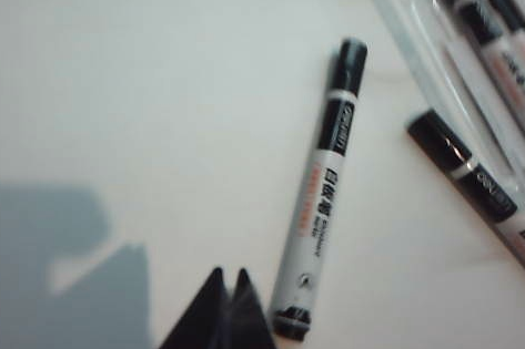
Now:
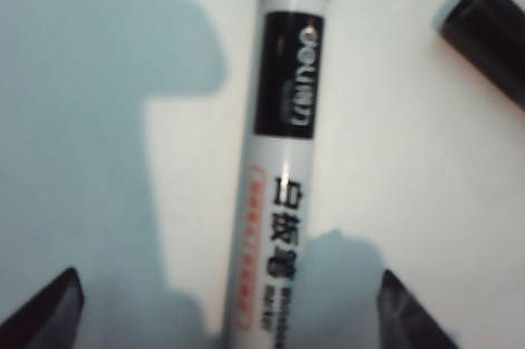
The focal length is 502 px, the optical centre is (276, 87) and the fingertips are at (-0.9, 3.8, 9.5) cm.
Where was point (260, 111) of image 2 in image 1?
[320, 139]
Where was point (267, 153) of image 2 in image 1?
[322, 157]
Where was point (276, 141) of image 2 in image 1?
[328, 152]
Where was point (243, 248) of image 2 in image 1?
[305, 199]
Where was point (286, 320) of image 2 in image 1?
[323, 235]
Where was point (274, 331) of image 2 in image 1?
[317, 239]
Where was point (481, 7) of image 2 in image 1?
[426, 118]
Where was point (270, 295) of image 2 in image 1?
[317, 221]
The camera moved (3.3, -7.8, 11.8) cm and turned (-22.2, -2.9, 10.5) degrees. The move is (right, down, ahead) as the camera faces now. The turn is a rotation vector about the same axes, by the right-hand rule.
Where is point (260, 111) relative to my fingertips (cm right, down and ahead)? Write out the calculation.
Same point in image 1: (320, 139)
Lens distortion: small
With the camera's turn undone = (320, 139) rotated by (22.2, 2.9, -10.5) degrees = (339, -71)
Disparity in y = -71 - 111 = -182 px
Pixels from centre = -71 - 87 = -158 px
Depth = (focal length · move down - pixels from centre · move ahead) / disparity = (502 · (-7.8) - (-158) · 11.8) / (-182) = (-3915.6 - (-1864.4)) / (-182) = -2051.2 / (-182) = 11.3 cm
Right of the camera = (x - centre x) · depth / focal length = (260 - 276) · 11.3 / 502 = -0.4 cm
Down from the camera = (y - centre y) · depth / focal length = (111 - 87) · 11.3 / 502 = 0.5 cm
From the fingertips = (right, down, depth) - fingertips = (-0.4, 0.5, 11.3) - (-0.9, 3.8, 9.5) = (0.5, -3.3, 1.8) cm
Would closing now pinch that exact spot? no
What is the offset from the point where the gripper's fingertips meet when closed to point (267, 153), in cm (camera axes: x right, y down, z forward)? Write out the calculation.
Same point in image 1: (322, 157)
Lens distortion: small
With the camera's turn undone = (322, 157) rotated by (22.2, 2.9, -10.5) degrees = (343, -52)
Disparity in y = -52 - 153 = -205 px
Pixels from centre = -52 - 87 = -139 px
Depth = (focal length · move down - pixels from centre · move ahead) / disparity = (502 · (-7.8) - (-139) · 11.8) / (-205) = (-3915.6 - (-1640.2)) / (-205) = -2275.4 / (-205) = 11.1 cm
Right of the camera = (x - centre x) · depth / focal length = (267 - 276) · 11.1 / 502 = -0.2 cm
Down from the camera = (y - centre y) · depth / focal length = (153 - 87) · 11.1 / 502 = 1.5 cm
From the fingertips = (right, down, depth) - fingertips = (-0.2, 1.5, 11.1) - (-0.9, 3.8, 9.5) = (0.7, -2.3, 1.6) cm
Would closing now pinch that exact spot? no
